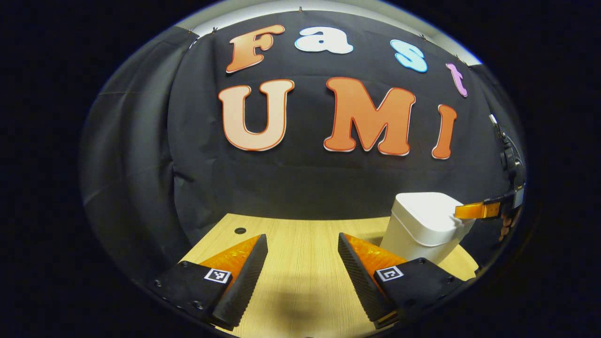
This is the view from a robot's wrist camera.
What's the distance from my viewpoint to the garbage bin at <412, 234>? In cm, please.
The depth is 21.3 centimetres.
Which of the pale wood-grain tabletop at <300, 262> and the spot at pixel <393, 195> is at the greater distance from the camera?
The spot at pixel <393, 195> is farther.
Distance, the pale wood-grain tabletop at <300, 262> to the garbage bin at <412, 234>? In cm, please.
35.7 centimetres
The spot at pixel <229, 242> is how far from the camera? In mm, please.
I'd estimate 480 millimetres.
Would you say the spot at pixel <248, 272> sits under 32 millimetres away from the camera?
no
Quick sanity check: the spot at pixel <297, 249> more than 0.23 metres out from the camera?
yes
